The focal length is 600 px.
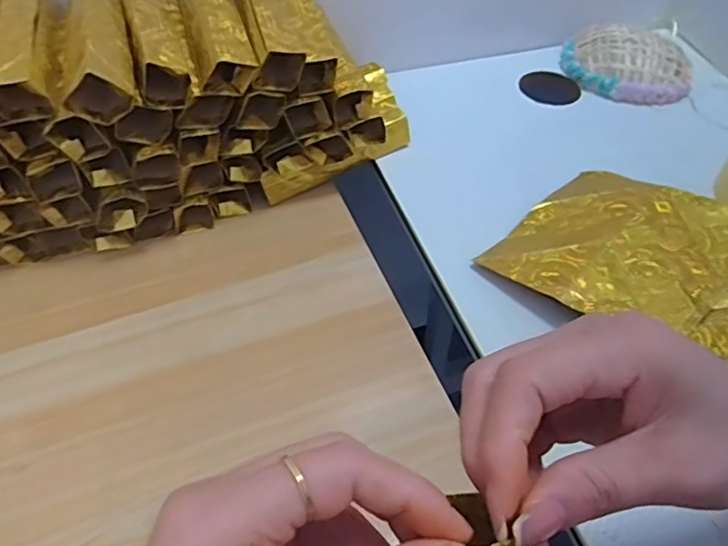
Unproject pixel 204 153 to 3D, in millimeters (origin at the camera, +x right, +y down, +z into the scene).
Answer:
(-111, -84, 427)

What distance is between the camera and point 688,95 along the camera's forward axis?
0.562 m

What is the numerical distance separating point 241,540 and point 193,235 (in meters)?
0.343

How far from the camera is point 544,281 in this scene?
1.305ft

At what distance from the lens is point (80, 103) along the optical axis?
0.366 m

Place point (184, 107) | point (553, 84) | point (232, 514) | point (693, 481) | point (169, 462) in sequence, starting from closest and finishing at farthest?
point (232, 514) → point (693, 481) → point (169, 462) → point (184, 107) → point (553, 84)

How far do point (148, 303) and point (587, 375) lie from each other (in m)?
0.322

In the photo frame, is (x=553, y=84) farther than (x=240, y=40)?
Yes

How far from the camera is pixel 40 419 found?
363 mm

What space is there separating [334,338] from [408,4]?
723 mm

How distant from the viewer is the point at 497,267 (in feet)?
1.372

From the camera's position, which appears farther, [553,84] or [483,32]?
[483,32]

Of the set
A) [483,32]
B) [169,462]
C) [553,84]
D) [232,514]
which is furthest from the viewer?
[483,32]

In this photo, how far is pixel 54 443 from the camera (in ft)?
1.166

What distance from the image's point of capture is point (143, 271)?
43.7 centimetres

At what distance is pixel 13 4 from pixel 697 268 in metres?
0.481

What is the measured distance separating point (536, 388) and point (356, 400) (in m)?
0.211

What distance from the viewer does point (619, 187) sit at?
1.534 feet

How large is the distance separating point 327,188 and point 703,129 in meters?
0.357

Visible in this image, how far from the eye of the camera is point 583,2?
74.0 centimetres

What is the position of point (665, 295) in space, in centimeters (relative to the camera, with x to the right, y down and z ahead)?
(19.1, 1.4, 37.5)

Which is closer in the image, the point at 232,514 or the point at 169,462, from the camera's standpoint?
the point at 232,514

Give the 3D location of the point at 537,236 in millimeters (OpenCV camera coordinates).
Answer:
(127, -27, 437)
